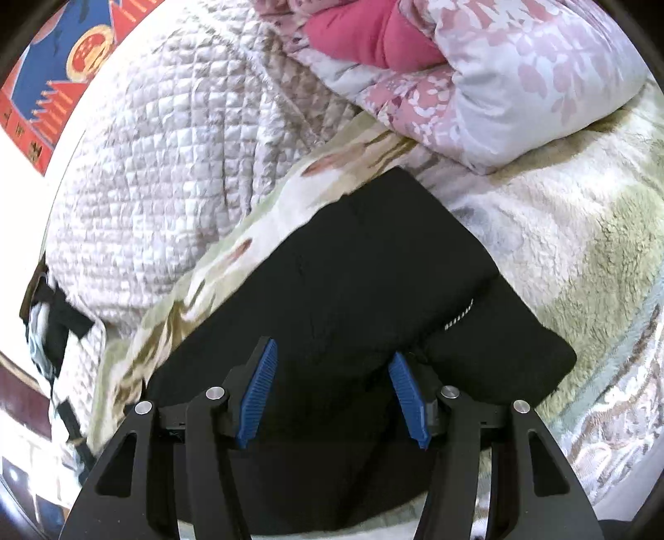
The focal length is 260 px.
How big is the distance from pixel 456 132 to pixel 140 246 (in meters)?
0.62

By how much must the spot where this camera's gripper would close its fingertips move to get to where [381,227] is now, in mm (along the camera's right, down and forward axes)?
(30, -68, 21)

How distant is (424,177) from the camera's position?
8.13 inches

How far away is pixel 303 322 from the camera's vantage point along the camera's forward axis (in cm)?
13.6

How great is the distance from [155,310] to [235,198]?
31.9 cm

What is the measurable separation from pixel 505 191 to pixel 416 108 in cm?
13.4

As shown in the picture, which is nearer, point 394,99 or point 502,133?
point 502,133

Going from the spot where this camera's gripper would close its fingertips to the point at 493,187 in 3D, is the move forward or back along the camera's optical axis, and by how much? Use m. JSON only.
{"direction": "forward", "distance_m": 0.021}

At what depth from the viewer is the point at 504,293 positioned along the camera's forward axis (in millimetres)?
108

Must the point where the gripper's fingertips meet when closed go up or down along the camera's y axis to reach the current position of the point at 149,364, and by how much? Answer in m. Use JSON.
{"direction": "down", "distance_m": 0.141}

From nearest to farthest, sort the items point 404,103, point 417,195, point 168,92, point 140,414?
point 140,414
point 417,195
point 404,103
point 168,92

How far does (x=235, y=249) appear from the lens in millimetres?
388

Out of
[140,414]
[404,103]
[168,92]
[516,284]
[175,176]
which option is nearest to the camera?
[140,414]

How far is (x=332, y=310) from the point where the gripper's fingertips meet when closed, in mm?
20

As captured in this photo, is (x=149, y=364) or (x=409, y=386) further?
(x=149, y=364)

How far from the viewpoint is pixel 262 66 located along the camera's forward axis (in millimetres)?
320

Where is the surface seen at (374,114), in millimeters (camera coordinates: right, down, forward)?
(64, -240, 315)

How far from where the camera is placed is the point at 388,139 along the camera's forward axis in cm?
29.5

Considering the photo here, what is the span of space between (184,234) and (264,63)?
370mm

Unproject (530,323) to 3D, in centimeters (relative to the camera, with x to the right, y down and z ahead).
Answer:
(9.5, 2.1, 9.2)

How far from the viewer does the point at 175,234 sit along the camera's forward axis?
1.518 ft

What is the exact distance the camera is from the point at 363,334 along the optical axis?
4.63 inches

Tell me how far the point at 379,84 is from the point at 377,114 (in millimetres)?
47

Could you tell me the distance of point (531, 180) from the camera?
0.12 meters

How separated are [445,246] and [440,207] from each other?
31 millimetres

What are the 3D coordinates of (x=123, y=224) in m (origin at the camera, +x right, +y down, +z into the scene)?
(-0.482, -0.125, 0.443)
